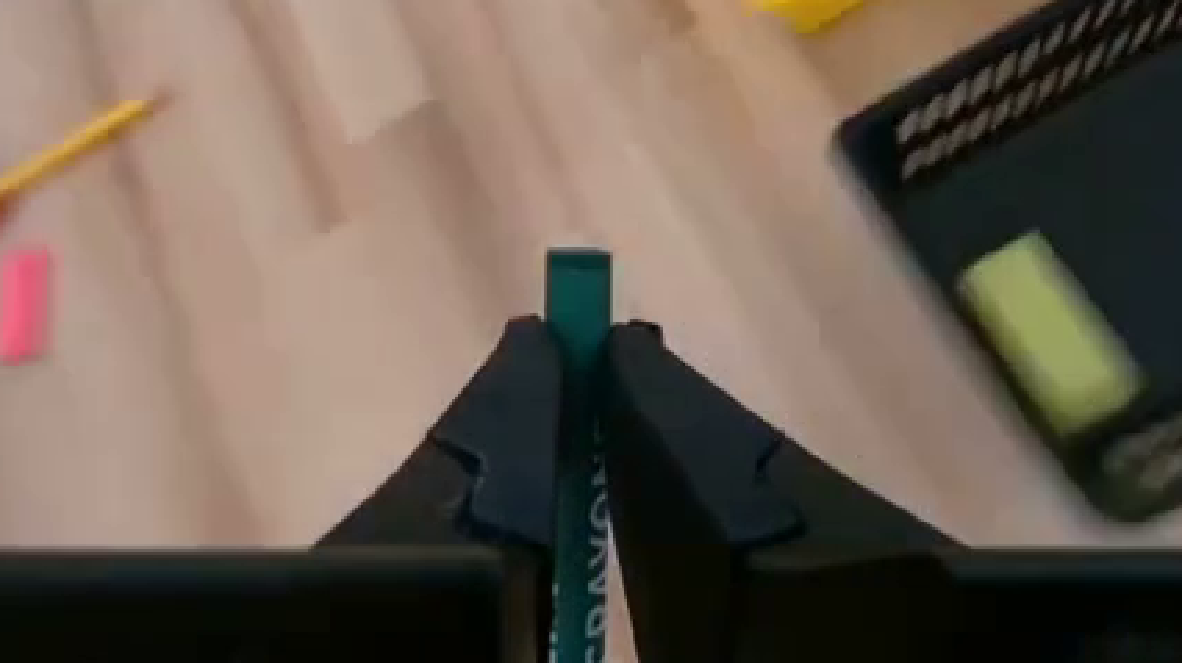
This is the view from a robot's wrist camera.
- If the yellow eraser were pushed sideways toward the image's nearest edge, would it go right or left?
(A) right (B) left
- A
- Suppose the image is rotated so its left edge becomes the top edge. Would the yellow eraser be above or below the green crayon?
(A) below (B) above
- A
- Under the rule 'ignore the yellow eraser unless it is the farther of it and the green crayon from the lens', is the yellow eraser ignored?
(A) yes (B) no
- B
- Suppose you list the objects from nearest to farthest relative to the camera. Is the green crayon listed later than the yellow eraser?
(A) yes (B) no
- B
